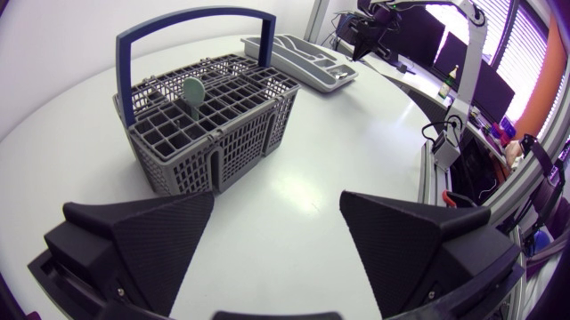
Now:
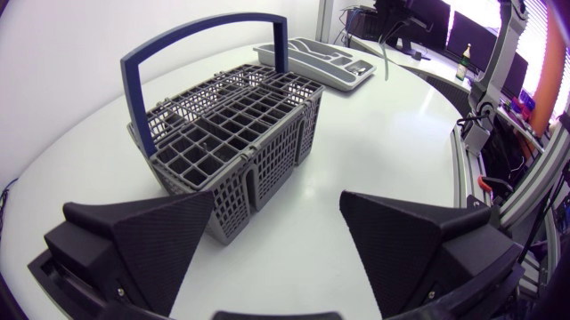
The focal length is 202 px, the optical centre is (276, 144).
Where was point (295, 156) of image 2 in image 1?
[262, 146]
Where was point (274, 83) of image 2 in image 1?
[254, 75]
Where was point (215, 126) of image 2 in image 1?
[190, 107]
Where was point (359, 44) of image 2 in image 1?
[346, 48]
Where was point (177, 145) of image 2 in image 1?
[154, 119]
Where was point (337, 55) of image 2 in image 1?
[322, 57]
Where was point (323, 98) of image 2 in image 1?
[299, 96]
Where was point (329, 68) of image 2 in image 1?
[311, 69]
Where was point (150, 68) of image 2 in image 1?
[138, 47]
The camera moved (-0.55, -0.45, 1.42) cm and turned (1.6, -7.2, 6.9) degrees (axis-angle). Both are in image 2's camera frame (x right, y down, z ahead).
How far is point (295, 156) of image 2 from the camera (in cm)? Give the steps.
In image 1: (262, 146)
Lens distortion: small
Corrected for the turn = (262, 146) rotated by (-1.6, 7.2, -6.9) degrees = (288, 152)
Shift in x = 288 - 295 = -7 px, too small to triangulate
Estimated depth ~ 28.3 cm
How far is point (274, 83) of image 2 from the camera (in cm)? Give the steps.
In image 1: (254, 75)
Lens distortion: small
Corrected for the turn = (254, 75) rotated by (-1.6, 7.2, -6.9) degrees = (272, 83)
Shift in x = 272 - 274 = -2 px, too small to triangulate
Estimated depth ~ 26.3 cm
